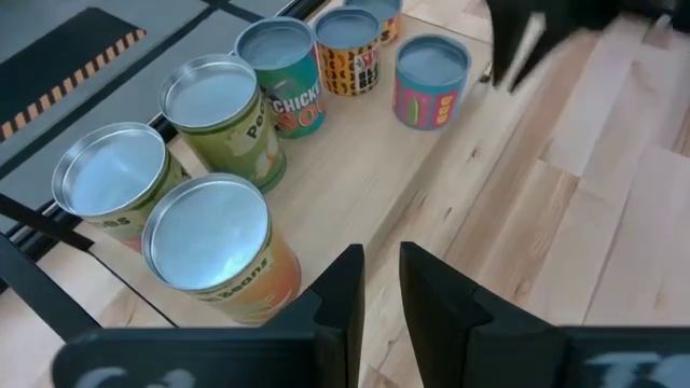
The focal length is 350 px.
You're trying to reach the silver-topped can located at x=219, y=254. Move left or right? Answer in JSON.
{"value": "left"}
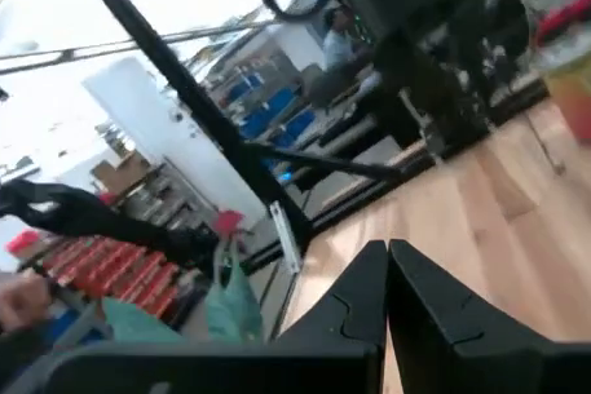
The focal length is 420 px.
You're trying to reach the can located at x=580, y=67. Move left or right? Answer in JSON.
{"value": "right"}
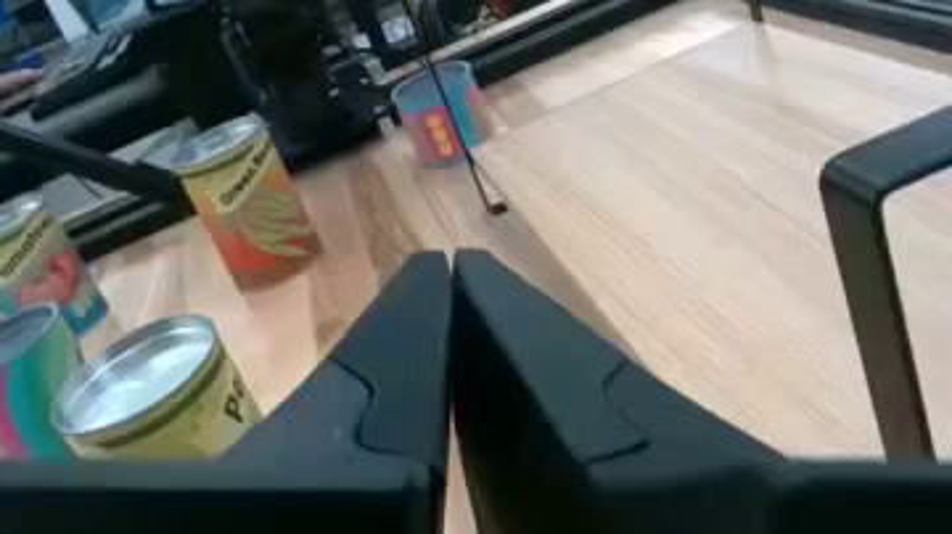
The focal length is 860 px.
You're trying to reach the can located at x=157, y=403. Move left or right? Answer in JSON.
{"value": "left"}
